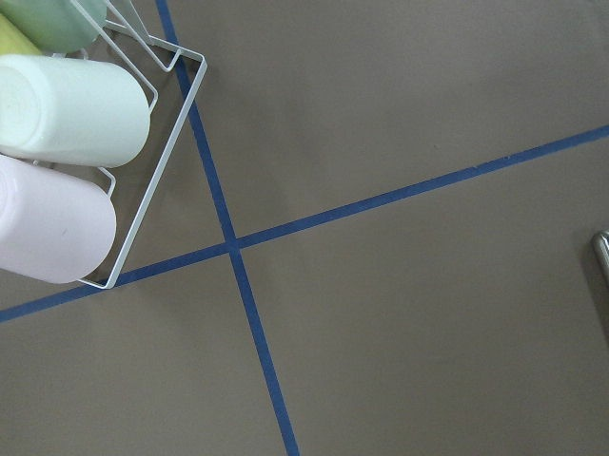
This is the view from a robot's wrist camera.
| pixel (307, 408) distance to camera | 38 cm |
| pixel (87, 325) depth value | 38 cm |
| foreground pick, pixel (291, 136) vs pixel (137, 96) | pixel (137, 96) |
